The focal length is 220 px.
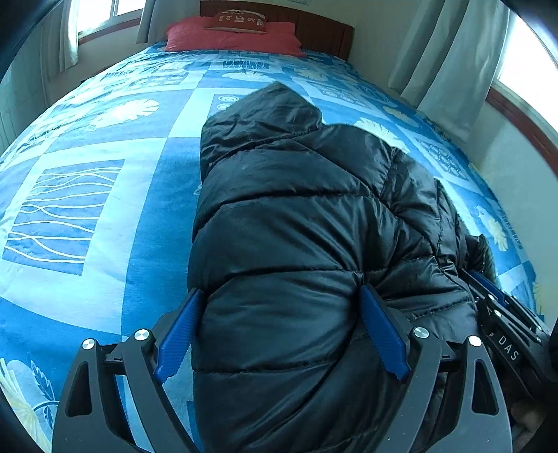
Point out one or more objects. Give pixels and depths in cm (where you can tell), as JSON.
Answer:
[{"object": "black puffer jacket", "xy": [314, 251], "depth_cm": 10.3}, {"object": "red pillow", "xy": [230, 38]}, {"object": "blue patterned bedspread", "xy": [87, 209]}, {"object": "hood", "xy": [265, 115], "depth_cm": 14.6}]

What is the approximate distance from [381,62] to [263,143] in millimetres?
1334

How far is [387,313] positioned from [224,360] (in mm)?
75

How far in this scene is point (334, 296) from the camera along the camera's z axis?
9.8 cm

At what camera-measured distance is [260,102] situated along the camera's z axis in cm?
15.9

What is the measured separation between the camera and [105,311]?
106 mm

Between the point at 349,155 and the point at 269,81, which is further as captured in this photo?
the point at 269,81

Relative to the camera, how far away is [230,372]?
0.256 feet

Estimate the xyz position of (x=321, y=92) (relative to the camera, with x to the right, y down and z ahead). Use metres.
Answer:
(0.106, -0.360, 0.456)

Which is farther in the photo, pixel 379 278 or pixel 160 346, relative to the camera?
pixel 379 278

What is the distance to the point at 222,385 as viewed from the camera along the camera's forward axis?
0.075 meters

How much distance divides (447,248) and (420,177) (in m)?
0.054

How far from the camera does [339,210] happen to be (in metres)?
0.111

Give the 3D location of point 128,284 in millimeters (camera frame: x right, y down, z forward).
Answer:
(-110, 37, 124)

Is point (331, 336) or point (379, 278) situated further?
point (379, 278)

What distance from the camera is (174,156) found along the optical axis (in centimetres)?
20.7

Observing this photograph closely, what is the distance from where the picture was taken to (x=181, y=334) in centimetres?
7.8

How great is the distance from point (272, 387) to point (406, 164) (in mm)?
157
